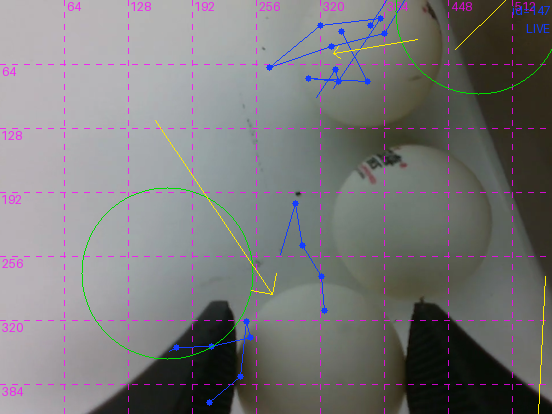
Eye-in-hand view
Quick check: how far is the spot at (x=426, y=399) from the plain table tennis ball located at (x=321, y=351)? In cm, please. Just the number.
2.3

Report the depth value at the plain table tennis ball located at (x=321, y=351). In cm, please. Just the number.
10.5

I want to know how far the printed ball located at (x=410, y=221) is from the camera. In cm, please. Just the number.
11.5

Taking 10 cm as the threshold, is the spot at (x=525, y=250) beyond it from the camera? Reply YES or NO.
YES

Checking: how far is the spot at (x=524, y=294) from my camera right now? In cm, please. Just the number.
15.0

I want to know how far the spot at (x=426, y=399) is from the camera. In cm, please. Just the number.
10.1

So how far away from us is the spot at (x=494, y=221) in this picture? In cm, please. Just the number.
15.5

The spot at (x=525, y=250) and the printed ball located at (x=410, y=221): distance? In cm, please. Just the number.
6.0

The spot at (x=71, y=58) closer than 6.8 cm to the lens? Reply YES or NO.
NO

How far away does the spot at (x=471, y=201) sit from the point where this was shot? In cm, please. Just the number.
11.8

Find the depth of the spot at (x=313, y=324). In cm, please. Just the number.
10.8

